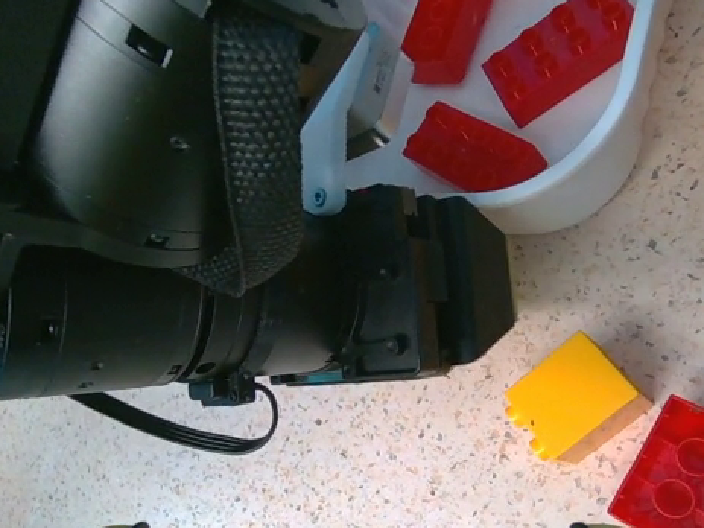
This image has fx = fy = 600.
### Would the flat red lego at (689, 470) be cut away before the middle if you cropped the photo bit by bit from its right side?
Yes.

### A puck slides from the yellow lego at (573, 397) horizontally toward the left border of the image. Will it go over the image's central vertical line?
Yes.

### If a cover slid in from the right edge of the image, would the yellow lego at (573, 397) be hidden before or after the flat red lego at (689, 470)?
After.

